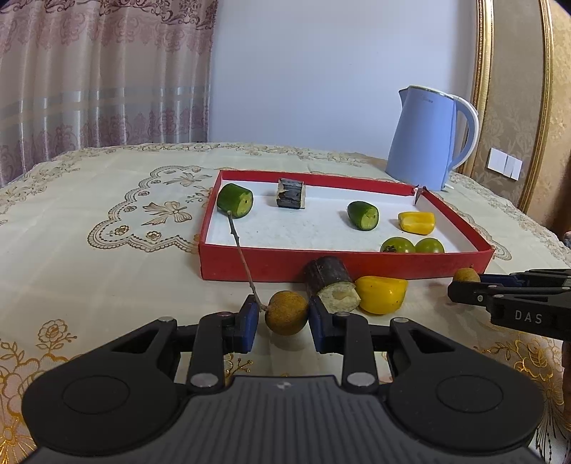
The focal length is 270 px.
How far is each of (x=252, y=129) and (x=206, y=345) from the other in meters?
1.330

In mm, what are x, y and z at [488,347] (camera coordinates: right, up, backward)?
(165, -89, -154)

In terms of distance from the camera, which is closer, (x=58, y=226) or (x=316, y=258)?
(x=316, y=258)

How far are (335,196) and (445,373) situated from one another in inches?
13.35

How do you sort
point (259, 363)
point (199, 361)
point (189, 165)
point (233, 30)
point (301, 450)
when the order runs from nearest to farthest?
1. point (301, 450)
2. point (199, 361)
3. point (259, 363)
4. point (189, 165)
5. point (233, 30)

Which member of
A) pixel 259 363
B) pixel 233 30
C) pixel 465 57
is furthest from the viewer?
pixel 233 30

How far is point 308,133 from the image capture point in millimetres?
1212

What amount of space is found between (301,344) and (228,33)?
4.725ft

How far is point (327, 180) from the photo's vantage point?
37.3cm

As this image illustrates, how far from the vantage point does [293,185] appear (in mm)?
319

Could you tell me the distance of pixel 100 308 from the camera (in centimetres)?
15.7

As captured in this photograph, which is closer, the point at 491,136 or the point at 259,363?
the point at 259,363

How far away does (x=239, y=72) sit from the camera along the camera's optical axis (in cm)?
113.7

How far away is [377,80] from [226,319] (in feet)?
4.005

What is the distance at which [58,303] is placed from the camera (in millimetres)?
148

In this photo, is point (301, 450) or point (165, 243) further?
point (165, 243)

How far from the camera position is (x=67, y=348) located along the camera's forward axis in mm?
118

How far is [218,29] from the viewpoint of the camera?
103.5cm

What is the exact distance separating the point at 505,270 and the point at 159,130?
1297 mm

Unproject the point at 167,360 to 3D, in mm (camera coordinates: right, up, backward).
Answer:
(-37, -40, -74)

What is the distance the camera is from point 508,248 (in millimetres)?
329

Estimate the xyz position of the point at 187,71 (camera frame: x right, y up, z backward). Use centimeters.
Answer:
(-47.3, 81.6, -107.3)

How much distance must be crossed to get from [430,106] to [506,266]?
37.2 centimetres
